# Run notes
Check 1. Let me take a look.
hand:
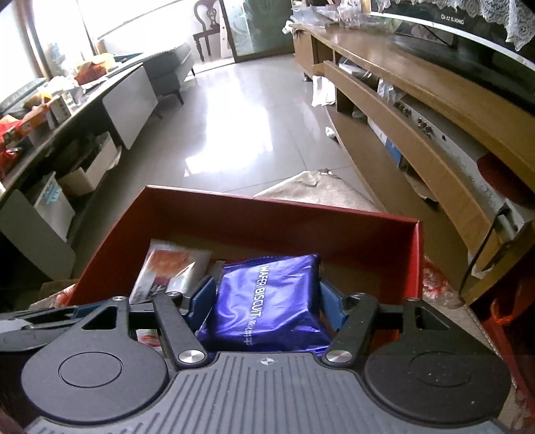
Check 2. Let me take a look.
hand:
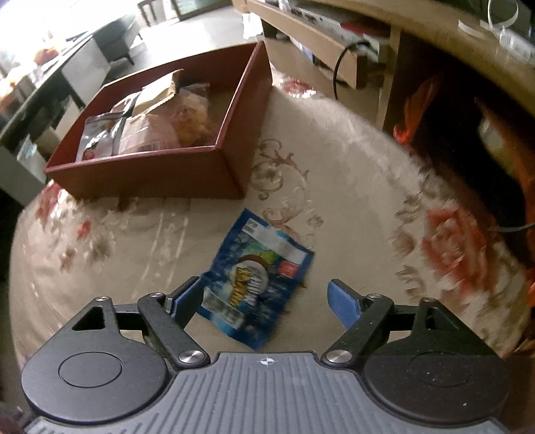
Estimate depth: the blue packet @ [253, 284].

17.4 cm.

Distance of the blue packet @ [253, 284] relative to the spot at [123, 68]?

192.8 cm.

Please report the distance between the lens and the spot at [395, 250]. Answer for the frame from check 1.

18.5 cm.

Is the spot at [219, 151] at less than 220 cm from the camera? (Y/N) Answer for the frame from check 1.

Y.

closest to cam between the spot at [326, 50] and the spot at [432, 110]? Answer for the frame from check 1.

The spot at [432, 110].

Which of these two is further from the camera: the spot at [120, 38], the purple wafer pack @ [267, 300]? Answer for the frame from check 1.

The spot at [120, 38].

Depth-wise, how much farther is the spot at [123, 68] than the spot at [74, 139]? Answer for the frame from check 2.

103.8 cm.

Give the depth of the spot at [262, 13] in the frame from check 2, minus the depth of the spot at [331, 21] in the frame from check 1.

-19.6 cm.

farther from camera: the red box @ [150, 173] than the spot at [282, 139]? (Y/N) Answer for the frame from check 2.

N.

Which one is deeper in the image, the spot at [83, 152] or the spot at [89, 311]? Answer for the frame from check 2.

The spot at [83, 152].

